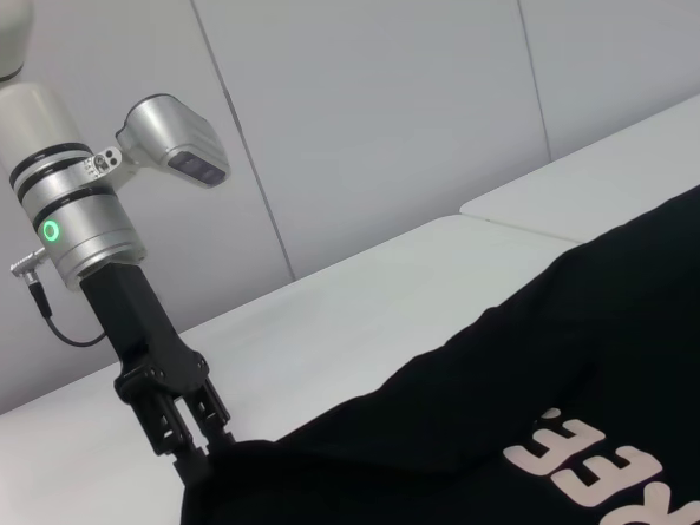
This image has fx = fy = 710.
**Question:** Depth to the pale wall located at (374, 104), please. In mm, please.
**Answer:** Approximately 887mm

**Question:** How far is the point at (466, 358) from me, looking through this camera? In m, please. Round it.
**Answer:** Approximately 0.54m

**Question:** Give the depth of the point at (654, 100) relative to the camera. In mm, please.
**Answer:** Approximately 1026mm

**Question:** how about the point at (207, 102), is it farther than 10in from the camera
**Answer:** Yes

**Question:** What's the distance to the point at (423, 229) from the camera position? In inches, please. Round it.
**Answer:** Approximately 34in

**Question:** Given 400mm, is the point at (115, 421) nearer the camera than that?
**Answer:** No

